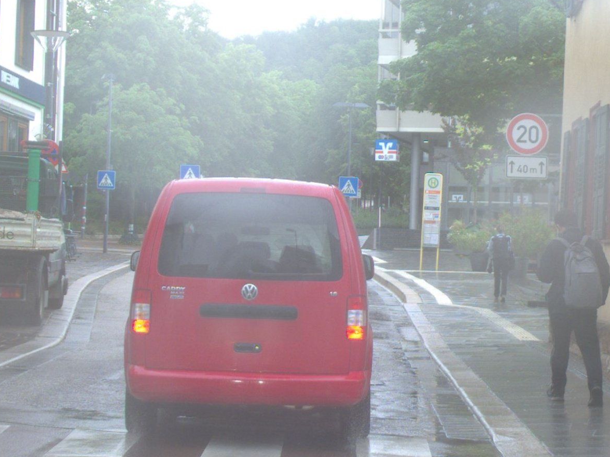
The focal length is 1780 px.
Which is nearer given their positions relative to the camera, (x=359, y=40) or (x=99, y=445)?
(x=99, y=445)

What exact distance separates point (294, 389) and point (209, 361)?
588mm

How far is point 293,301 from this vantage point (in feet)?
38.2

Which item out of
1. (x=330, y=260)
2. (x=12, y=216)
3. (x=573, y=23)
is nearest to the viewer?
(x=330, y=260)

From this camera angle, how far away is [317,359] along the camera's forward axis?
38.2ft

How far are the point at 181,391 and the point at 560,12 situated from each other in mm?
17994

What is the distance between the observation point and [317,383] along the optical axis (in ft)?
38.0

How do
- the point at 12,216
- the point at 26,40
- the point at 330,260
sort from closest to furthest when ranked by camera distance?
the point at 330,260, the point at 12,216, the point at 26,40

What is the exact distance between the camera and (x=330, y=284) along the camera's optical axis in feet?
38.2

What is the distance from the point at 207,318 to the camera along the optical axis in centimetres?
1165

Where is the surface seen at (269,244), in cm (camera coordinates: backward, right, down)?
(-1170, -23, 10)

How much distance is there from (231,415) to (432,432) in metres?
2.30

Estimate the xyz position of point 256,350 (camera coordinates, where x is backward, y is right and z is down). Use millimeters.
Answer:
(-11658, -318, 793)

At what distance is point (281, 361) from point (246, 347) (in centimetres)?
25

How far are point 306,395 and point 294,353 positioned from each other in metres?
0.29

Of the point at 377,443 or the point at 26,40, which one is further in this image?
the point at 26,40

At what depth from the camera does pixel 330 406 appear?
11.6 meters

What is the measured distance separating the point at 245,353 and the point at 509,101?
2344 cm

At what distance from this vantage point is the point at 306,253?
11657mm

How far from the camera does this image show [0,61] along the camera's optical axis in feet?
129

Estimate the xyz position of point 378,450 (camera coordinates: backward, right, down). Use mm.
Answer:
(-11977, 494, 1486)

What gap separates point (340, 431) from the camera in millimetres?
11906
